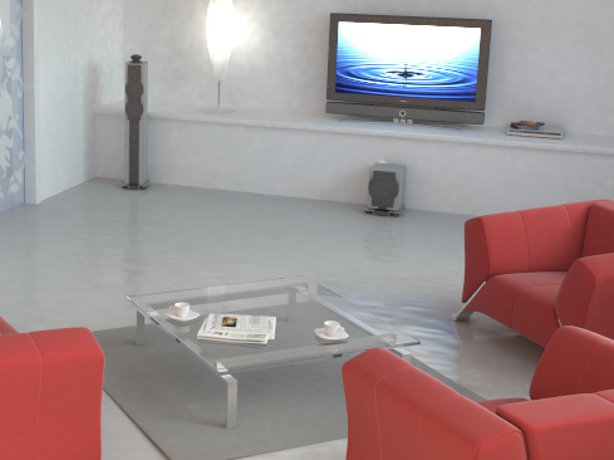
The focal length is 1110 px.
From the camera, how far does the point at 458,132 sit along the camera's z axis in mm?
9406

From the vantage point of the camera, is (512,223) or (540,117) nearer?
(512,223)

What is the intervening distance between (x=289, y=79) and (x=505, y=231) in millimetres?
4129

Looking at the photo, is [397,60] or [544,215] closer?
[544,215]

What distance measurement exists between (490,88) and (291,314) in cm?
450

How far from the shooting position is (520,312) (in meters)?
6.09

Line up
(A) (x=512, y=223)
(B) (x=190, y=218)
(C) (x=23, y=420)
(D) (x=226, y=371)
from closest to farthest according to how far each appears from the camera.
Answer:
(C) (x=23, y=420), (D) (x=226, y=371), (A) (x=512, y=223), (B) (x=190, y=218)

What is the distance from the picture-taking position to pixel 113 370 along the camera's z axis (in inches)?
225

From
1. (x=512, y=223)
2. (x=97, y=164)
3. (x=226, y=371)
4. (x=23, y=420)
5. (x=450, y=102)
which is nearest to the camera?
(x=23, y=420)

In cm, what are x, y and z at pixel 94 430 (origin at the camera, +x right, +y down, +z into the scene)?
(-85, 80, 440)

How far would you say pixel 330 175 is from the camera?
9611 mm

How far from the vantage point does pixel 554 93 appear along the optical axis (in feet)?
31.4

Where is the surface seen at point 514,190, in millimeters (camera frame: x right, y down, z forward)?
(1666, -324, 9244)

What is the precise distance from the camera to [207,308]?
586cm

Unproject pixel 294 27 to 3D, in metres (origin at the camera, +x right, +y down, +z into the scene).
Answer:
(-0.12, -1.82, 10.00)

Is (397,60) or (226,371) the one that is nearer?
(226,371)

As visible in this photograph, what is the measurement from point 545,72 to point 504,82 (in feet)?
1.13

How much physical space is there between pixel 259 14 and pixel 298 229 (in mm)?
2414

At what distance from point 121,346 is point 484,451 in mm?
2950

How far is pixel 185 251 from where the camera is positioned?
26.0 ft

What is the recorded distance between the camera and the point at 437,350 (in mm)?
6284

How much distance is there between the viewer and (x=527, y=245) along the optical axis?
256 inches

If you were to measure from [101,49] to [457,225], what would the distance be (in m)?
3.60
